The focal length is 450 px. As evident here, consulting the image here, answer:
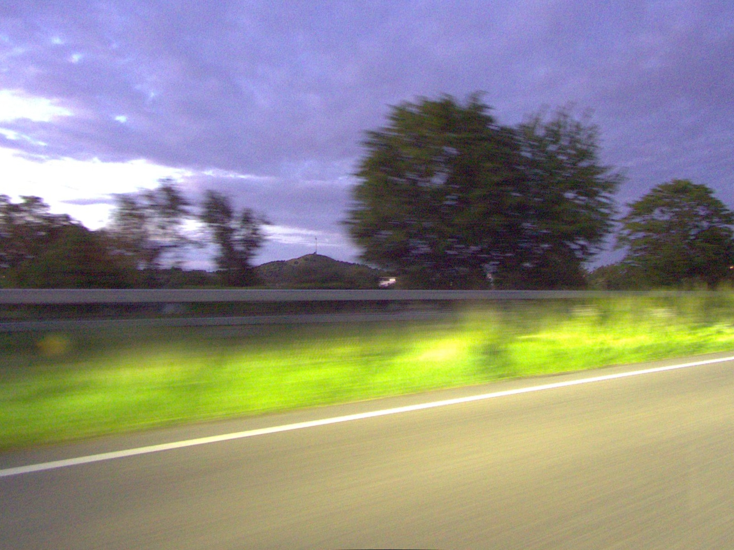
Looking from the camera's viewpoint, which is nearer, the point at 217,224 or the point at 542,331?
the point at 542,331

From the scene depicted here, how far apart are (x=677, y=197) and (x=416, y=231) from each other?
98.8 feet

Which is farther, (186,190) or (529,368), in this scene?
(186,190)

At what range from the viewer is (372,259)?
24178mm

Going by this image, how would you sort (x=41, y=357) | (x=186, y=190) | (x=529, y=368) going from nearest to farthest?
(x=41, y=357) → (x=529, y=368) → (x=186, y=190)

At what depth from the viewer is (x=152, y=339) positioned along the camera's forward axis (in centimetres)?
565

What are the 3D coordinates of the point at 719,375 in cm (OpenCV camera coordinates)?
(564, 155, 692)

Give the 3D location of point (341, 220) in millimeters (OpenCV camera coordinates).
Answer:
(-1277, -2651, 23111)

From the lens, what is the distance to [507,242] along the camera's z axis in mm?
25206

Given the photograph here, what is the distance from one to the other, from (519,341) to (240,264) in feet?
96.9

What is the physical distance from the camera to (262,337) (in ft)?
23.8

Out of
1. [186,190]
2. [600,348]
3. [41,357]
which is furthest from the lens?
[186,190]

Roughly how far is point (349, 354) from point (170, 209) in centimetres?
2631

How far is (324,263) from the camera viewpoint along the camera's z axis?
34.8 metres

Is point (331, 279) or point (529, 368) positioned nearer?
point (529, 368)

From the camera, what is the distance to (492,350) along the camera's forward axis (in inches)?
308

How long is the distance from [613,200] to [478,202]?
314 inches

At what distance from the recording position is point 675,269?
36.1m

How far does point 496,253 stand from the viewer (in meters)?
28.0

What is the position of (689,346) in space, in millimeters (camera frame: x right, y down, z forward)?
(6568, 1406, 8843)

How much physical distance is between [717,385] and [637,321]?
3.18m

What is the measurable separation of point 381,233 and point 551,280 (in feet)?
40.6

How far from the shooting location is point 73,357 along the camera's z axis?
18.2 ft
